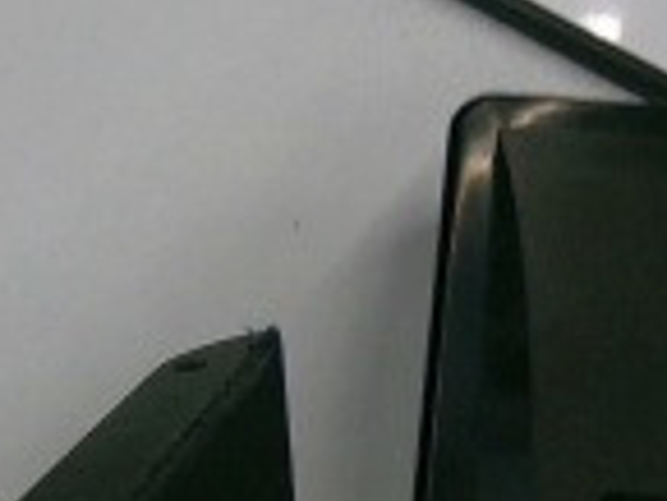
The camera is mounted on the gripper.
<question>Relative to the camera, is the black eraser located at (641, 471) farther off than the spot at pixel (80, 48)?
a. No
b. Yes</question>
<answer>a. No</answer>
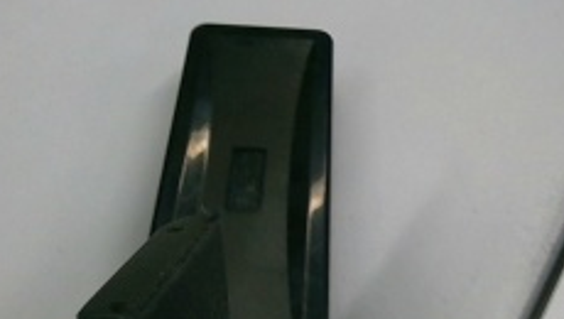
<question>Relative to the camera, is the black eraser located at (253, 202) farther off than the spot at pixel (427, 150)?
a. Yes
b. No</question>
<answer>b. No</answer>
